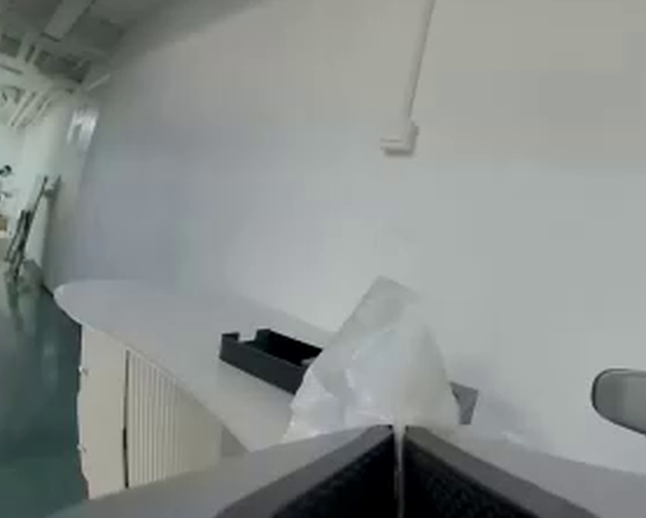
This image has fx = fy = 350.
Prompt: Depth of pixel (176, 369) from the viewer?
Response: 0.58 meters

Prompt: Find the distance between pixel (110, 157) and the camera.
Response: 2.29 meters

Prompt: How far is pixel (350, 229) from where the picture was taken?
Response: 1.01 meters

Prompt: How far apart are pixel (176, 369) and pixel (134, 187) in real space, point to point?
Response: 1.72 meters

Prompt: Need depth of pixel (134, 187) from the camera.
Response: 1.96 meters

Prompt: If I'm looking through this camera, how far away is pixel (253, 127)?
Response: 1.35 meters

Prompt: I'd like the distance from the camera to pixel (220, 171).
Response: 1.44 meters

